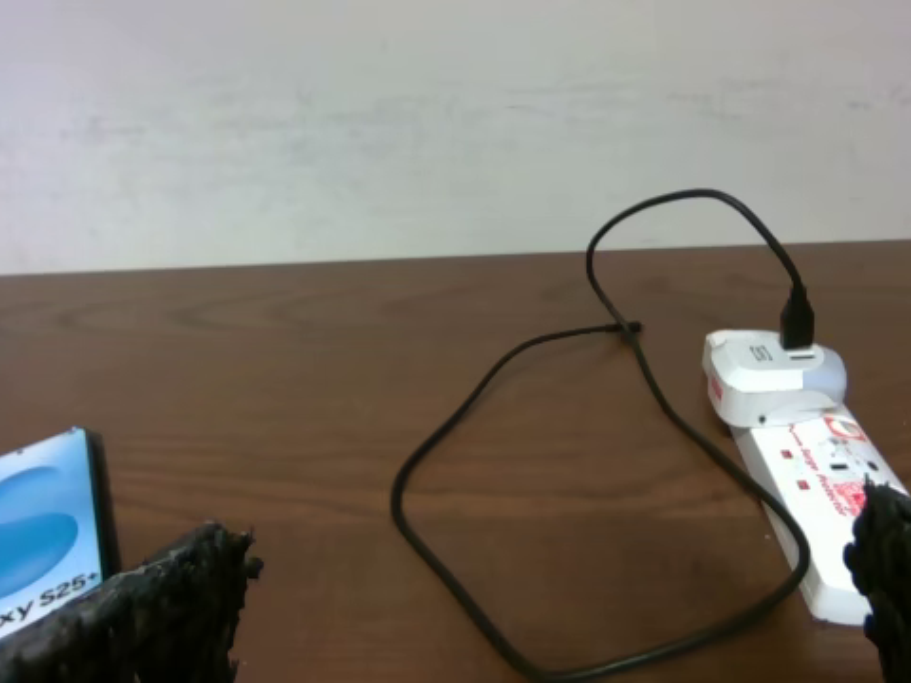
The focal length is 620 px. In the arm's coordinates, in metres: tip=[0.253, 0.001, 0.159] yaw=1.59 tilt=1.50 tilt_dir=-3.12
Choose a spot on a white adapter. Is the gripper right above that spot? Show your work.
White adapter: pixel (758, 367)
Where the gripper would land: below the image
Offset right in the image ~ 0.121 m
Offset up in the image ~ 0.216 m
Image right, in the arm's axes = (cos(yaw), sin(yaw)) = (cos(1.59), sin(1.59)) = (-0.019, 1.000)
Image up, in the arm's axes = (-sin(yaw), cos(yaw)) = (-1.000, -0.019)
Move = offset right * image right + offset up * image up = 0.121 * (-0.019, 1.000) + 0.216 * (-1.000, -0.019) = (-0.218, 0.117) m
Goal = tip + move = (0.253, 0.001) + (-0.218, 0.117) = (0.035, 0.118) m
Distance to move = sqrt((-0.218)**2 + 0.117**2) = 0.247 m
Lined up (within 0.02 m)? 0.247 >= 0.02, so no
